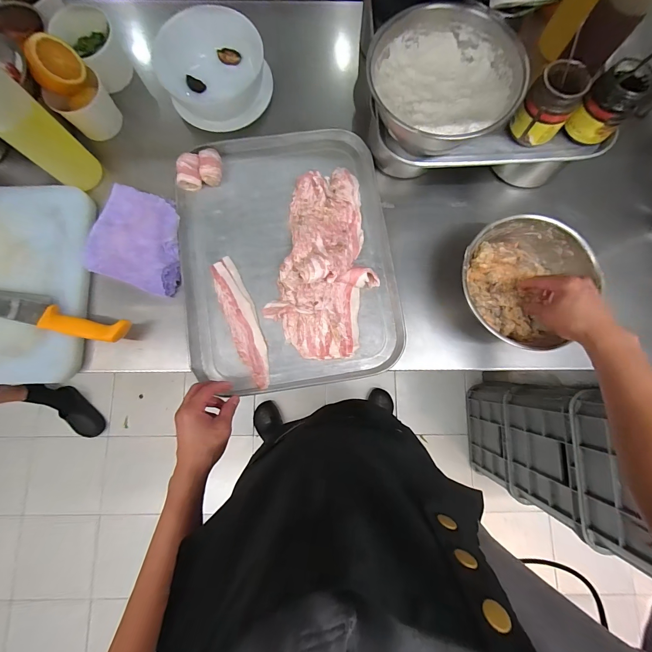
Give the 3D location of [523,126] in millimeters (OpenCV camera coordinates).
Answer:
(282, -285, 459)

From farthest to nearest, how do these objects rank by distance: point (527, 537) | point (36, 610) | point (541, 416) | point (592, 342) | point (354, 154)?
1. point (36, 610)
2. point (527, 537)
3. point (541, 416)
4. point (354, 154)
5. point (592, 342)

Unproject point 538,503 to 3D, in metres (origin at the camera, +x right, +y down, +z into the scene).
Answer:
(0.605, 0.504, 0.915)

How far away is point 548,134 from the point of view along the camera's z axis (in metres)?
0.457

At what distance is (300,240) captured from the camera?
545mm

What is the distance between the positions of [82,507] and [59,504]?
106 mm

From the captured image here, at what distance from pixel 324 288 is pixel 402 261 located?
233mm

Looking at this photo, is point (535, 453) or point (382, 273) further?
point (535, 453)

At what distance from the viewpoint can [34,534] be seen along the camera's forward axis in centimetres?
131.7

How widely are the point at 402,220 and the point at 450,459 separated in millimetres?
1049

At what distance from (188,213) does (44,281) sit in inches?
10.06

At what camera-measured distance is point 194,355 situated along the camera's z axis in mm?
535

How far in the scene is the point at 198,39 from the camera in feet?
1.878

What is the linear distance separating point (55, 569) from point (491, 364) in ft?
6.448

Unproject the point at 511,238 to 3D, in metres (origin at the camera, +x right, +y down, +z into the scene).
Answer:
(0.312, -0.147, 0.542)

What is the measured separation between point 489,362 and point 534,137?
37.3 centimetres

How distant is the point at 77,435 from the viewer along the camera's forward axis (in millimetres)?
1284

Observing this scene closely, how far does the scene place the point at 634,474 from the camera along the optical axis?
32.7 cm

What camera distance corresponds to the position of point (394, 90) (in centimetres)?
45.9

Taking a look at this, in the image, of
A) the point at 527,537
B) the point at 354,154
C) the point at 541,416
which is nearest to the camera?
the point at 354,154

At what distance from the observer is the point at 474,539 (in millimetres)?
277

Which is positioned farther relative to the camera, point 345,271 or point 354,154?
point 354,154
